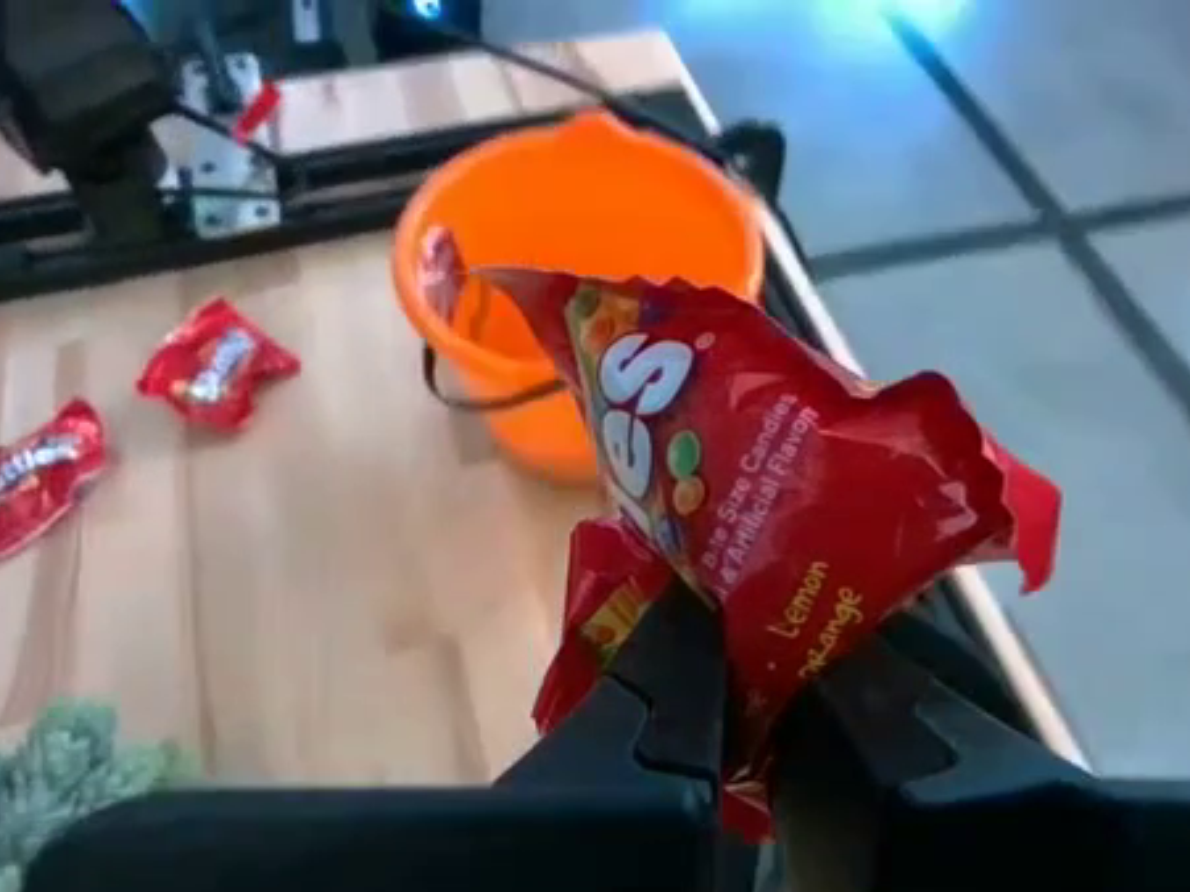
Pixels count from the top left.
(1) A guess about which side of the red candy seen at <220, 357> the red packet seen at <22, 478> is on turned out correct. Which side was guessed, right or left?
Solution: left
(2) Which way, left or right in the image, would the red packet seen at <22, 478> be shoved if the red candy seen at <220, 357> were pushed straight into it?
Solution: left
